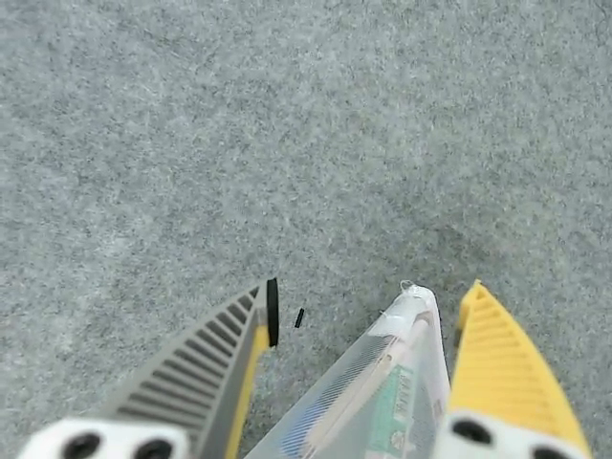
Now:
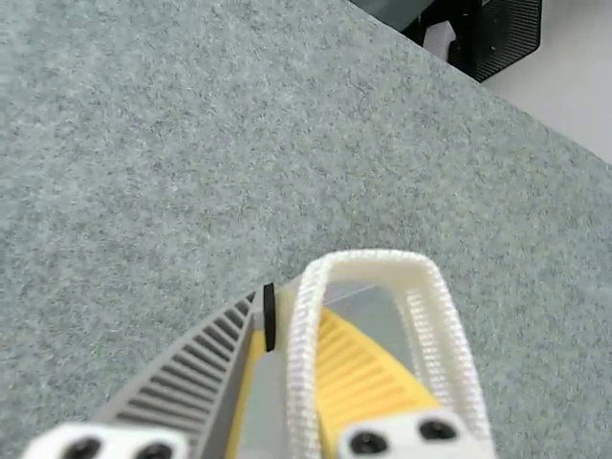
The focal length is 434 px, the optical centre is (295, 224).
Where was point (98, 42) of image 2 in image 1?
out of view
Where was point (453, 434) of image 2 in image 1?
on the gripper
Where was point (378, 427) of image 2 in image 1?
on the gripper
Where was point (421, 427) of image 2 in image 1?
on the gripper
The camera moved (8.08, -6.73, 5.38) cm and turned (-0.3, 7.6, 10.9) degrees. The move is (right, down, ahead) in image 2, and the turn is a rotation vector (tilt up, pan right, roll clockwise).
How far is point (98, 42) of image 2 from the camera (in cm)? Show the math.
In image 1: out of view, so can't triangulate
Estimated depth ≈ 23.3 cm
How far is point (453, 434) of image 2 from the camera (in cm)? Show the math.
In image 1: it moves with the camera, so can't triangulate
Estimated depth ≈ 7.6 cm
